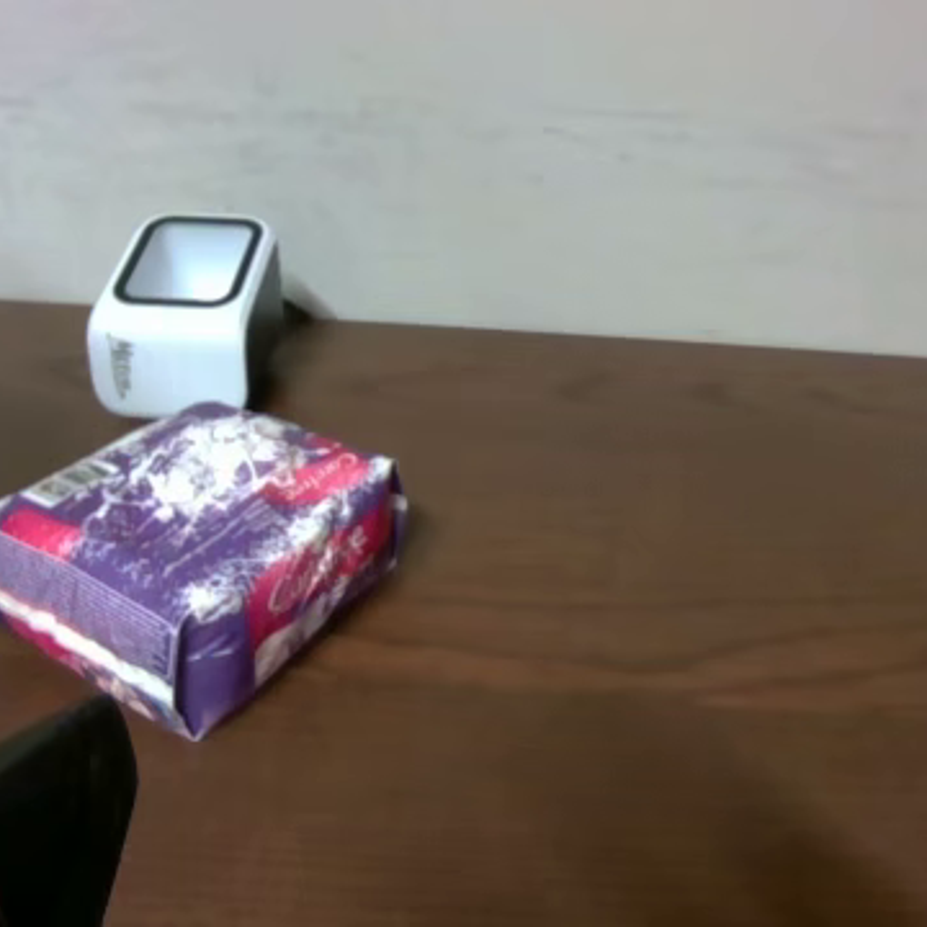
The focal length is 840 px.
**Question:** Would a depth camera at this viewpoint give the purple snack pack a lesser depth reading than the white barcode scanner?
Options: yes | no
**Answer:** yes

**Question:** Turn this picture through a half turn: is the white barcode scanner then on the right or left of it?
Options: left | right
**Answer:** right

**Question:** Does the purple snack pack appear somewhere other than left of the photo's centre?
Options: no | yes
**Answer:** no

**Question:** Which half of the photo should I crop off to keep the purple snack pack, left or right?
Options: left | right
**Answer:** right

**Question:** If the image is covered over from the top downward, is the purple snack pack hidden before the white barcode scanner?
Options: no | yes
**Answer:** no

